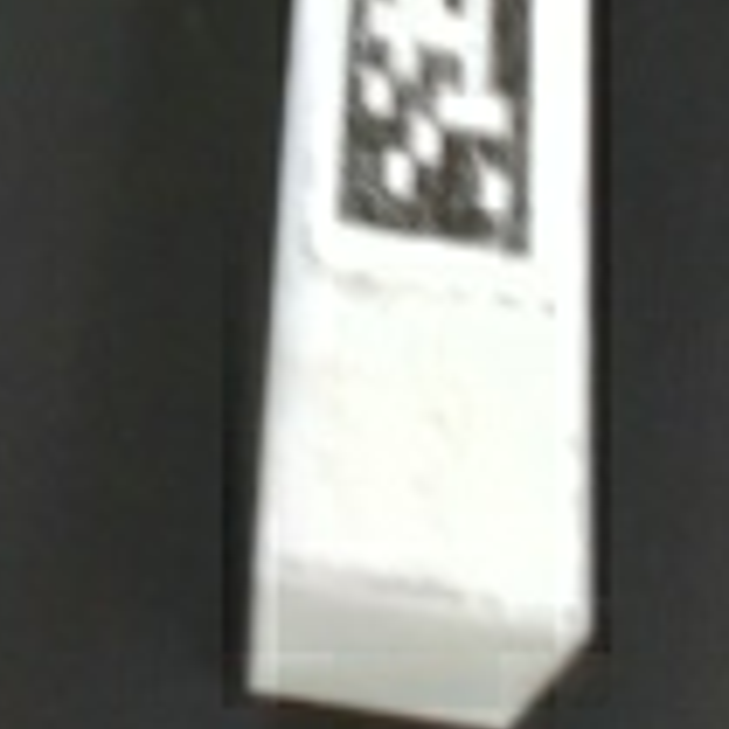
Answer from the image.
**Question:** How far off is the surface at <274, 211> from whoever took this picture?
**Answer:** Approx. 5.6 in.

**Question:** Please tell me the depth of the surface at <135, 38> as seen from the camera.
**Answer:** Approx. 5.6 in.

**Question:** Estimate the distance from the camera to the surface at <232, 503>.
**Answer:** Approx. 5.3 in.

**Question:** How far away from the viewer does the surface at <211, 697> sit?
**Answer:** Approx. 5.1 in.

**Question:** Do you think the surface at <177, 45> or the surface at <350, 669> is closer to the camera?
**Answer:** The surface at <350, 669>.

